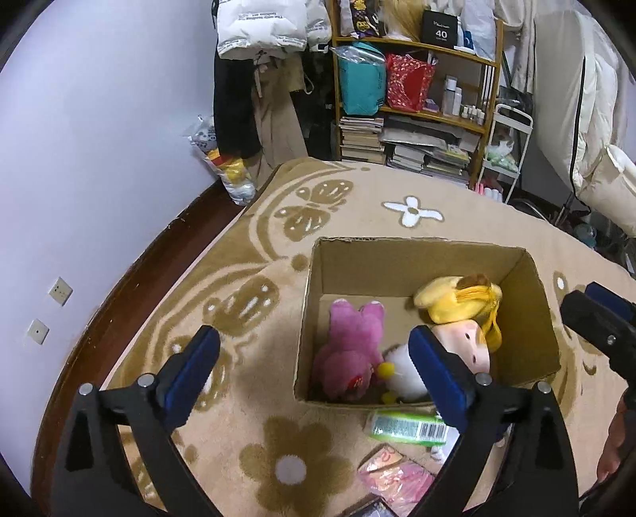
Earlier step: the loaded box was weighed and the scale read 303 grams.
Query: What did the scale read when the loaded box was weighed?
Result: 303 grams
Query: Could you figure out which of the barcode near 433,433 and the yellow plush near 456,298 is farther away?
Result: Farther: the yellow plush
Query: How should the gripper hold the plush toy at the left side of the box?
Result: Gently, around its body
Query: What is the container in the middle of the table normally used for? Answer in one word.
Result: Storage
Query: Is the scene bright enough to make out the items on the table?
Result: Yes, the scene is well lit and the items on the table are easy to see.
